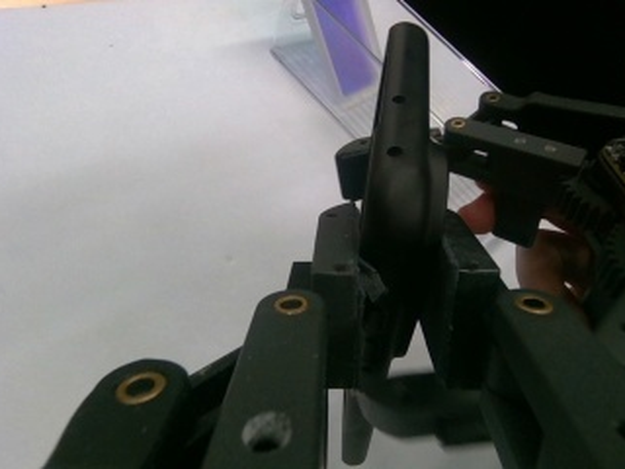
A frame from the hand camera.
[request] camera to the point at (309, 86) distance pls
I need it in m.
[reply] about 0.386 meters
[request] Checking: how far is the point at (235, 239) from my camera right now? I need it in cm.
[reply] about 28.1 centimeters
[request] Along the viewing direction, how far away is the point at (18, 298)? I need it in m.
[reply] about 0.224 meters
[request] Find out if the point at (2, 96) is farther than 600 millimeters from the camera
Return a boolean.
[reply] false
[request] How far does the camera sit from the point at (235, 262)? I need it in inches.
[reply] about 10.7 inches
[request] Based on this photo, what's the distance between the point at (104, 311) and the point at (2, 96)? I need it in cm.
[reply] about 16.3 centimeters
